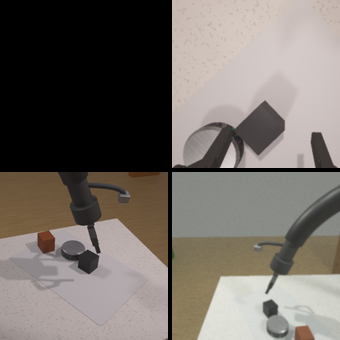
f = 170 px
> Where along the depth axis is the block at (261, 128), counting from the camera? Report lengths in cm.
22.2 centimeters
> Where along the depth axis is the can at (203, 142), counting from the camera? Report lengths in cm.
25.6 centimeters
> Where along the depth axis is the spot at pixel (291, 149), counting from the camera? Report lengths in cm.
26.7 centimeters
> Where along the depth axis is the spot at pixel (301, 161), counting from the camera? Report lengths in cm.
26.4 centimeters
